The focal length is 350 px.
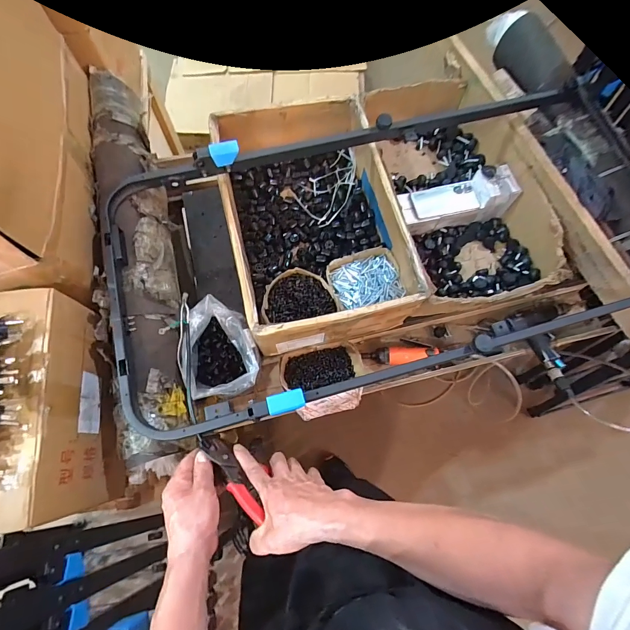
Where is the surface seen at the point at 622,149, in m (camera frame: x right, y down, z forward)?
(0.684, -0.369, 0.778)

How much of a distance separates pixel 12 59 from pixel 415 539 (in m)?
0.85

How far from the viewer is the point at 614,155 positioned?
77.6cm

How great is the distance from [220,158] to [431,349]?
1.975 feet

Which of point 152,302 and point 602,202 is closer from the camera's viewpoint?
point 152,302

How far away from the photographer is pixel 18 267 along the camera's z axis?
1.746ft

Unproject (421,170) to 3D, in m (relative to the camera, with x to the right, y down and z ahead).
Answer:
(0.297, -0.402, 0.971)

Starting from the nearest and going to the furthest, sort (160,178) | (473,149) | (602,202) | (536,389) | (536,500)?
(160,178)
(602,202)
(473,149)
(536,500)
(536,389)

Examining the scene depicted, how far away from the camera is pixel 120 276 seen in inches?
24.18

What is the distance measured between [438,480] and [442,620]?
1200mm

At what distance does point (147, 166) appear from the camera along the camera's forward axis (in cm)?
72.6

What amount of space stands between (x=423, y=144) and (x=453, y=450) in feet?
3.60

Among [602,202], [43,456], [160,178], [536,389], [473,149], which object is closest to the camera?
[43,456]

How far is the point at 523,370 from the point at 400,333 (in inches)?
41.65

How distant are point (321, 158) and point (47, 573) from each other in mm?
952

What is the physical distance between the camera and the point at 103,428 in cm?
63.8

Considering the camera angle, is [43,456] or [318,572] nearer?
[43,456]

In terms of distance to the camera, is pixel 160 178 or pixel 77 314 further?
pixel 160 178

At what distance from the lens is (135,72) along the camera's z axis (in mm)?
987

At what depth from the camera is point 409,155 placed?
99.8 centimetres

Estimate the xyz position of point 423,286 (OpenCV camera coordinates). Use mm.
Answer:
(210, -54, 675)

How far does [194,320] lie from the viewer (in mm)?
645

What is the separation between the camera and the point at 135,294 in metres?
0.63
